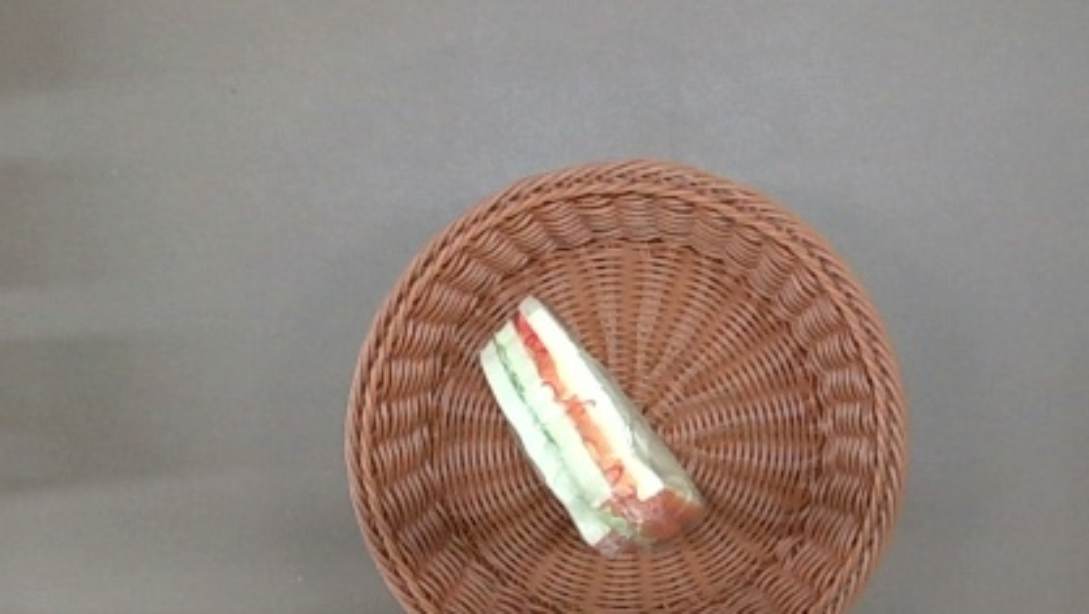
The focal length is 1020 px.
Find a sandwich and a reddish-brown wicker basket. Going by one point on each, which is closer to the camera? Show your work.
Sandwich: pixel (609, 468), depth ≈ 46.7 cm
Reddish-brown wicker basket: pixel (724, 317), depth ≈ 56.1 cm
Depths: 46.7 < 56.1
Closer: sandwich
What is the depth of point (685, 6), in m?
0.555
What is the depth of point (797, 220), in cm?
51.2
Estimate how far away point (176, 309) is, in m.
0.580
